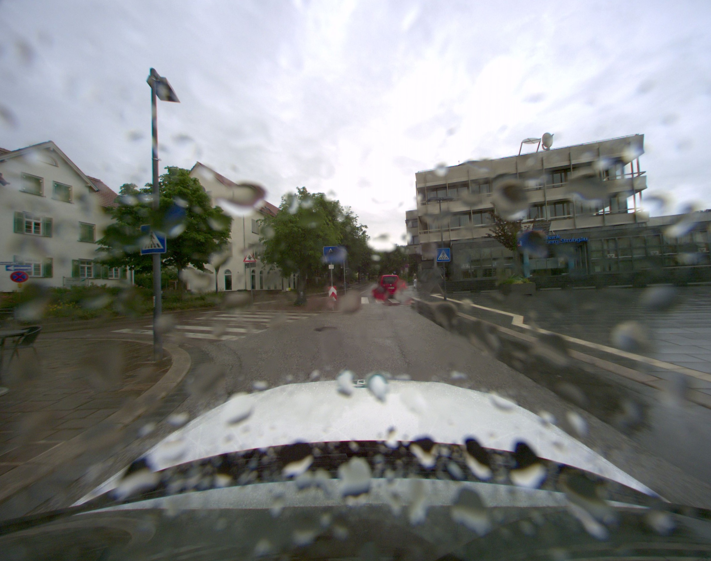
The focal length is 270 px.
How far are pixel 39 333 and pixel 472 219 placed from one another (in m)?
38.3

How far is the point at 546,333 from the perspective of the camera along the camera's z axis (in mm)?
6737

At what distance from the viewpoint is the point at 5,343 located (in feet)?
12.9

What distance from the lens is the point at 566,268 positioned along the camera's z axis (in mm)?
26734

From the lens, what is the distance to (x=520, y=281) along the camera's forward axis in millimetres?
16418

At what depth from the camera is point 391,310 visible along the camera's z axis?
1283cm

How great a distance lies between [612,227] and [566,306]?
24.4 meters

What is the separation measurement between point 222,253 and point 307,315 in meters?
10.8

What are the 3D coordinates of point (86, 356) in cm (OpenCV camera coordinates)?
(-596, 167, 579)

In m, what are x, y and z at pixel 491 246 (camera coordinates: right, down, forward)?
(13.10, -3.21, 26.58)

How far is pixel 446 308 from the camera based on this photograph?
42.6ft

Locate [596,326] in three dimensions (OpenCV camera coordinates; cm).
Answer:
(629, 126, 709)

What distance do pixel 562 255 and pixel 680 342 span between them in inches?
1050

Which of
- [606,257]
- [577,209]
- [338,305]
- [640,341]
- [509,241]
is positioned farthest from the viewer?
[577,209]

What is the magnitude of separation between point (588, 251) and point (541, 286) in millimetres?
9743

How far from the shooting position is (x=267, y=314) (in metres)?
13.0

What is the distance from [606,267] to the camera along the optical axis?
78.0ft

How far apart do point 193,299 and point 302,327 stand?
14607 mm

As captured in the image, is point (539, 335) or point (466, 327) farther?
point (466, 327)

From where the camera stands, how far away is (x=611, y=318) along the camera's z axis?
804 cm

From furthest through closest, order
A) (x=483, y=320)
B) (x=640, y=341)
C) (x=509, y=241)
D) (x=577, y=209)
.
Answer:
(x=577, y=209) > (x=509, y=241) > (x=483, y=320) > (x=640, y=341)

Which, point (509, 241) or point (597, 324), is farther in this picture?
point (509, 241)

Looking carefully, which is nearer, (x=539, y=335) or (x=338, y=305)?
(x=539, y=335)
